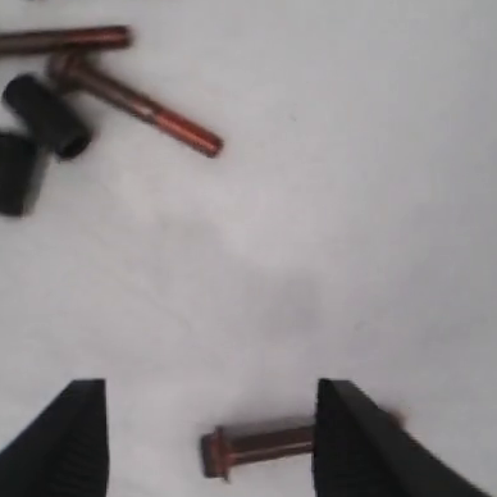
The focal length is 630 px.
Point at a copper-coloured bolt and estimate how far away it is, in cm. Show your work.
Position in the image: (68, 68)
Edges: (50, 59), (213, 157)
Size in the image = sqrt((213 - 50)^2 + (157 - 59)^2) = 190 px
Physical size: about 7.8 cm
Depth = focal length * physical size / size in the image = 630 * 7.8 / 190 = 25.9 cm
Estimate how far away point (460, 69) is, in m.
0.228
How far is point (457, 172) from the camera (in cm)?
22.9
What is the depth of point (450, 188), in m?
0.229
